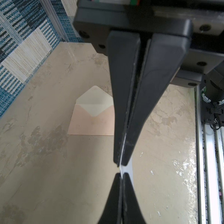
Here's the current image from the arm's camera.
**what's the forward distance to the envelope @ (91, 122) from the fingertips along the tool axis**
30.7 cm

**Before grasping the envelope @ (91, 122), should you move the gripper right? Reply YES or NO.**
NO

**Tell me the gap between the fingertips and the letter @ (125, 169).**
1.0 cm

